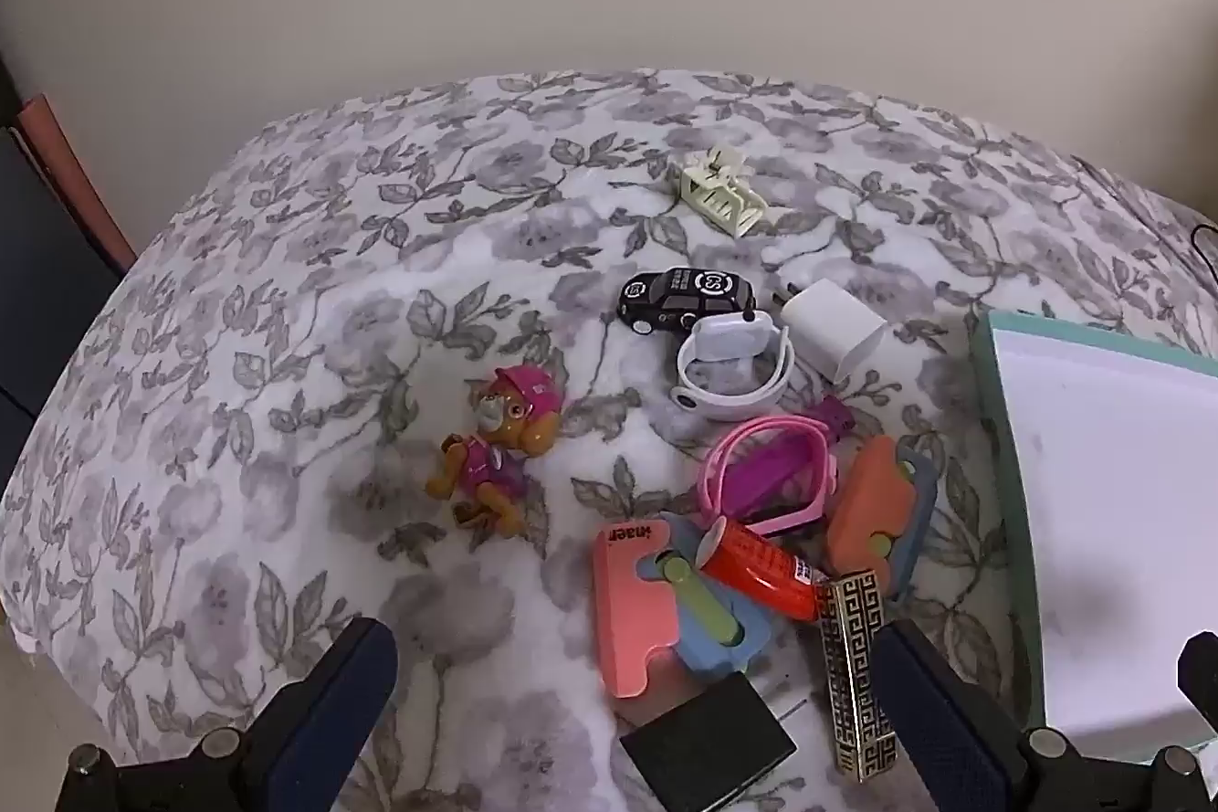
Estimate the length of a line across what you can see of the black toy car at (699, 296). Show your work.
True size ≈ 7.3 cm
Edge pixels: (616, 311), (751, 288)
Size in the image = √((751 − 616)² + (311 − 288)²) = 137 px
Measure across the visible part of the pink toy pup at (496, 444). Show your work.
True size ≈ 7.8 cm
Edge pixels: (467, 526), (525, 365)
Size in the image = √((525 − 467)² + (526 − 365)²) = 171 px
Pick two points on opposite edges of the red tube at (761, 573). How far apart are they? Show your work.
True size ≈ 2.1 cm
Edge pixels: (750, 596), (776, 545)
Size in the image = √((776 − 750)² + (596 − 545)²) = 57 px
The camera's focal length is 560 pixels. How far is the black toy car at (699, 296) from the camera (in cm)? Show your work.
Depth = focal length × true size ÷ size in the image = 560 × 7.3 ÷ 137 = 29.8 cm
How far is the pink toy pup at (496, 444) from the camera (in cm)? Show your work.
Depth = focal length × true size ÷ size in the image = 560 × 7.8 ÷ 171 = 25.5 cm
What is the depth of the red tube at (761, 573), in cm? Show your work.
Depth = focal length × true size ÷ size in the image = 560 × 2.1 ÷ 57 = 20.6 cm
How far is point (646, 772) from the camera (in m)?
0.17
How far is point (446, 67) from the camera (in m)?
0.52
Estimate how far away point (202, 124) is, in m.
0.62
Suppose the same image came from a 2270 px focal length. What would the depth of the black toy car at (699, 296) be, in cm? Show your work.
Depth = focal length × true size ÷ size in the image = 2270 × 7.3 ÷ 137 = 121.0 cm
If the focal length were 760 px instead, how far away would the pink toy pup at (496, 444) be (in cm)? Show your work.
Depth = focal length × true size ÷ size in the image = 760 × 7.8 ÷ 171 = 34.7 cm
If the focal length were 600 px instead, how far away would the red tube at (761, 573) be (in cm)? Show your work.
Depth = focal length × true size ÷ size in the image = 600 × 2.1 ÷ 57 = 22.1 cm
